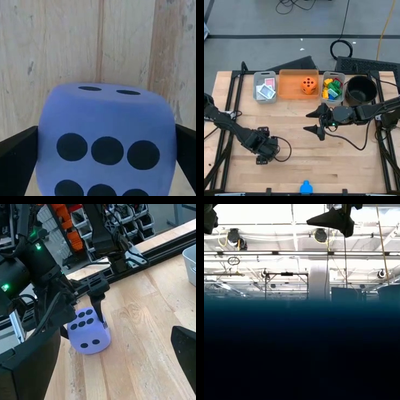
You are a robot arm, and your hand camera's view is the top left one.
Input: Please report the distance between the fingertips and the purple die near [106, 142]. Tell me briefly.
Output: Close to 2.0 centimetres.
